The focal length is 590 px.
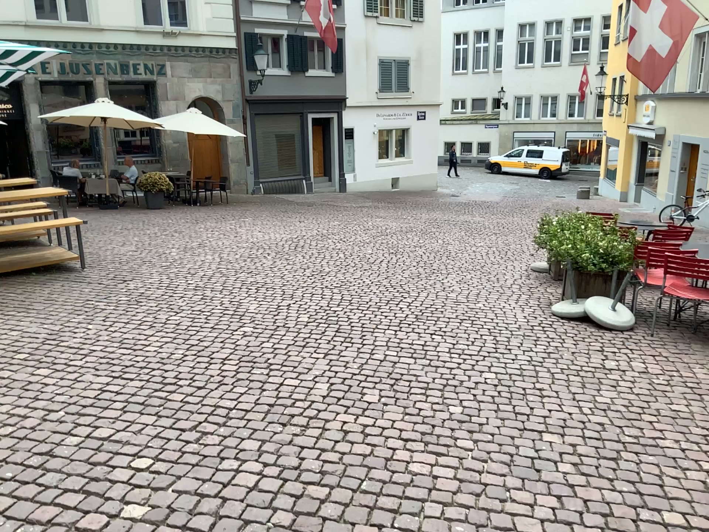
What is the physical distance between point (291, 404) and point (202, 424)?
572 mm

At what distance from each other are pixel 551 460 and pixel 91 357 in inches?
129

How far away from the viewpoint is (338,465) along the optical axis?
2924 mm

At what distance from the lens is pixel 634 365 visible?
4590 millimetres

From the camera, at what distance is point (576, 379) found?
425 centimetres

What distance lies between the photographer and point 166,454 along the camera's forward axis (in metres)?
2.95

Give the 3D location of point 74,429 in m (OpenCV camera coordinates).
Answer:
(-1.49, 0.89, 3.20)

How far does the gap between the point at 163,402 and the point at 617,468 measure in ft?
8.47

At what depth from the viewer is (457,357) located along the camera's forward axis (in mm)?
4684

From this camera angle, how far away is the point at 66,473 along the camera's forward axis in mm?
2744

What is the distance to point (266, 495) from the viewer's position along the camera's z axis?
103 inches

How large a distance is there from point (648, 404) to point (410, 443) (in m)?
1.75

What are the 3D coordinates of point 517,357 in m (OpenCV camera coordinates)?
(1.35, 0.73, 4.71)

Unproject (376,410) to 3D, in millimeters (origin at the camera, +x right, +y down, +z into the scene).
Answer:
(173, 885, 3627)

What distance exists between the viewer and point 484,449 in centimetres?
314

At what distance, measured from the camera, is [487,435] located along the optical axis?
10.9 ft
